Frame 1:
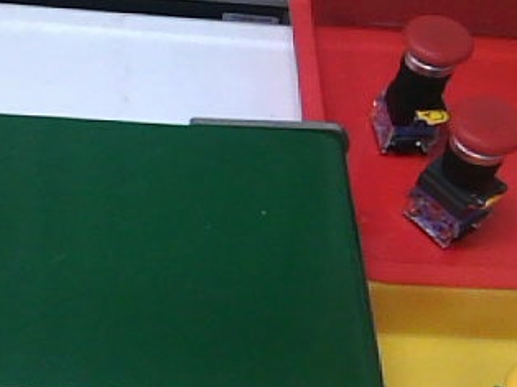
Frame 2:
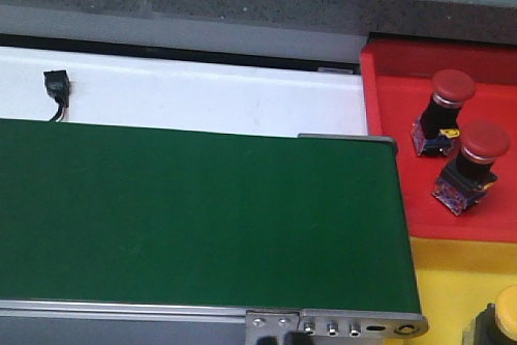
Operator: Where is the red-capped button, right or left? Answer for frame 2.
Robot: Right.
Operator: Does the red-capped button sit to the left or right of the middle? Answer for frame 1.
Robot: Right.
